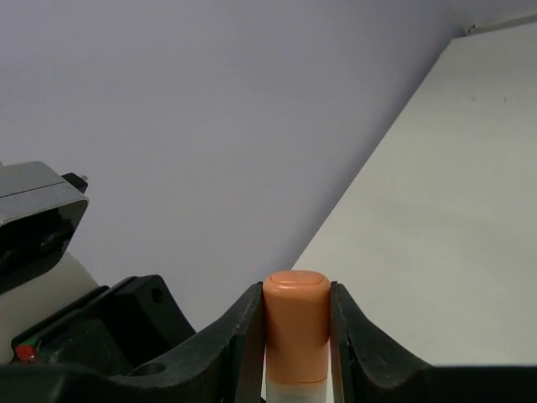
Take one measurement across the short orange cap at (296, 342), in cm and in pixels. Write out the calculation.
True size ≈ 4.2 cm
Edges: (296, 270), (296, 384)
Size in the image = 384 − 270 = 114 px
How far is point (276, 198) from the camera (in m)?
0.610
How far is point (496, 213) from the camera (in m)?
0.409
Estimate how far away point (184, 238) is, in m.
0.565
